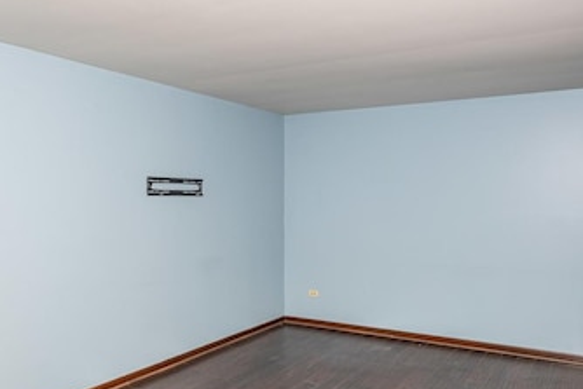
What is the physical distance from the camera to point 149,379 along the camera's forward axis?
4.37 meters

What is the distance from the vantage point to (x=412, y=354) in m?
4.90

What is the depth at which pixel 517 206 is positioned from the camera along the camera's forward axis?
4.84 m

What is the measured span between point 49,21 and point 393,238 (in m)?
3.86

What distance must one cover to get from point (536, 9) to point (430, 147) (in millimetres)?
2729

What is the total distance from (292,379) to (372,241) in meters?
1.93

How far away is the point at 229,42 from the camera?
10.9 ft

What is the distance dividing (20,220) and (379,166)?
11.6ft

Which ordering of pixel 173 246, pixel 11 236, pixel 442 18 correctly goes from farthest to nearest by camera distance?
pixel 173 246 → pixel 11 236 → pixel 442 18

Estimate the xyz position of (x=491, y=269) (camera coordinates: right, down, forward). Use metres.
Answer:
(2.01, 0.75, 4.96)

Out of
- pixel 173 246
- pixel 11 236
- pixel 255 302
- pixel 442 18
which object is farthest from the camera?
pixel 255 302

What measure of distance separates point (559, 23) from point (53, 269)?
146 inches

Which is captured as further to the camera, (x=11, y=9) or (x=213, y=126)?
(x=213, y=126)

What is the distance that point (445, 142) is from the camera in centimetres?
521

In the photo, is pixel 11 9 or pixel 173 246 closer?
pixel 11 9

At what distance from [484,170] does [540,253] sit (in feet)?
3.17

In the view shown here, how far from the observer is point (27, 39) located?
3367 millimetres

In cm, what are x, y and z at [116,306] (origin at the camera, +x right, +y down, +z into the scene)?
(-141, 90, 419)

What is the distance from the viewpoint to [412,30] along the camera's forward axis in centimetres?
301

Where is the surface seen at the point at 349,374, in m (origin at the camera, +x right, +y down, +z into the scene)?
(0.52, 1.57, 4.42)

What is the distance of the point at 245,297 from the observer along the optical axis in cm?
561

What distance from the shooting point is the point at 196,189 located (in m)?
4.96

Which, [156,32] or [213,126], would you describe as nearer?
[156,32]
